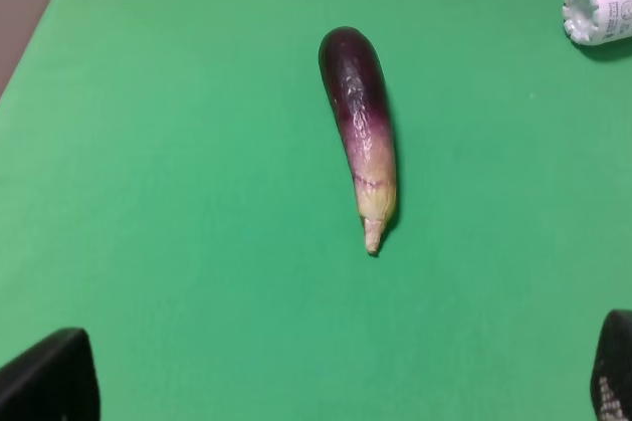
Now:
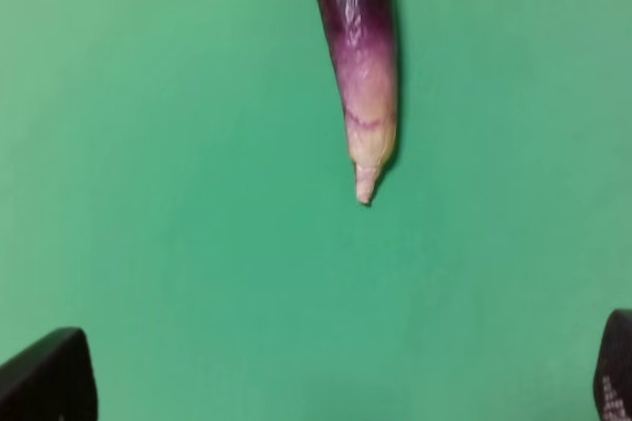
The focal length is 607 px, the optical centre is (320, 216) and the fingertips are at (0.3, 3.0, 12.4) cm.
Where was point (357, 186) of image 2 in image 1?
[365, 237]
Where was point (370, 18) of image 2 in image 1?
[371, 109]
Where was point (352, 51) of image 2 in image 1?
[358, 131]
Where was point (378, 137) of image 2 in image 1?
[382, 194]
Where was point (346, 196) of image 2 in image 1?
[356, 248]
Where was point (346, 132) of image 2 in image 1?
[355, 193]
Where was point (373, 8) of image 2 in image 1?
[374, 102]
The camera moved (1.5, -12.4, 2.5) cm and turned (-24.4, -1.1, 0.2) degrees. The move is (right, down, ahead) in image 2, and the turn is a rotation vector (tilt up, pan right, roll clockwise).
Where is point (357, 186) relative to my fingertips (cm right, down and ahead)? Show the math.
Same point in image 1: (365, 237)
Lens distortion: small
Corrected for the turn = (365, 237) rotated by (24.4, 1.1, -0.2) degrees = (381, -35)
Shift in y = -35 - 186 = -221 px
Pixels from centre = -35 - 216 = -251 px
Depth = (focal length × move down - pixels from centre × move ahead) / shift = (607 × (-12.4) - (-251) × 2.5) / (-221) = (-7526.8 - (-627.5)) / (-221) = -6899.3 / (-221) = 31.2 cm
Right of the camera = (x - centre x) × depth / focal length = (357 - 320) × 31.2 / 607 = 1.9 cm
Down from the camera = (y - centre y) × depth / focal length = (186 - 216) × 31.2 / 607 = -1.5 cm
Offset = (right, down, depth) - fingertips = (1.9, -1.5, 31.2) - (0.3, 3.0, 12.4) = (1.6, -4.5, 18.8) cm
Between the fingers? no
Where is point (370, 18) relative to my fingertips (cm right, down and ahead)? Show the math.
Same point in image 1: (371, 109)
Lens distortion: small
Corrected for the turn = (371, 109) rotated by (24.4, 1.1, -0.2) degrees = (393, -200)
Shift in y = -200 - 18 = -218 px
Pixels from centre = -200 - 216 = -416 px
Depth = (focal length × move down - pixels from centre × move ahead) / shift = (607 × (-12.4) - (-416) × 2.5) / (-218) = (-7526.8 - (-1040)) / (-218) = -6486.8 / (-218) = 29.8 cm
Right of the camera = (x - centre x) × depth / focal length = (370 - 320) × 29.8 / 607 = 2.5 cm
Down from the camera = (y - centre y) × depth / focal length = (18 - 216) × 29.8 / 607 = -9.7 cm
Offset = (right, down, depth) - fingertips = (2.5, -9.7, 29.8) - (0.3, 3.0, 12.4) = (2.2, -12.7, 17.4) cm
Between the fingers? no
